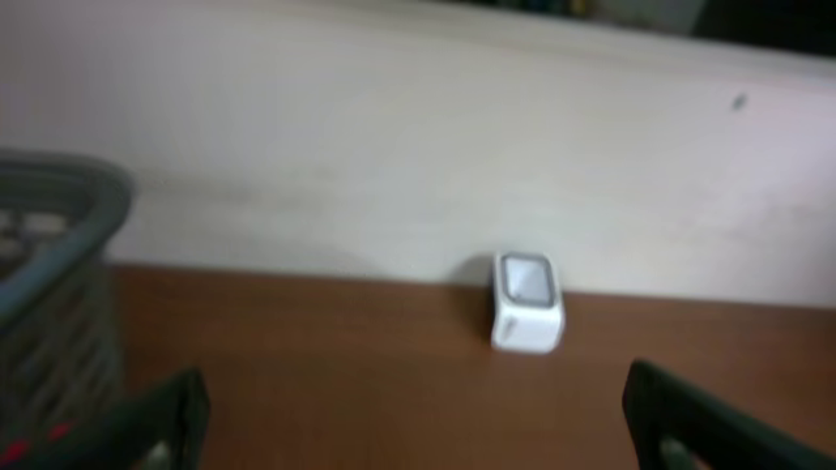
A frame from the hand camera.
Q: Does the grey basket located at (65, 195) appear on the left or right relative to the tool tip?
A: left
Q: How far into the scene is the grey basket, counting from the camera? (Unit: metres) Leave out the unit.
A: 0.28
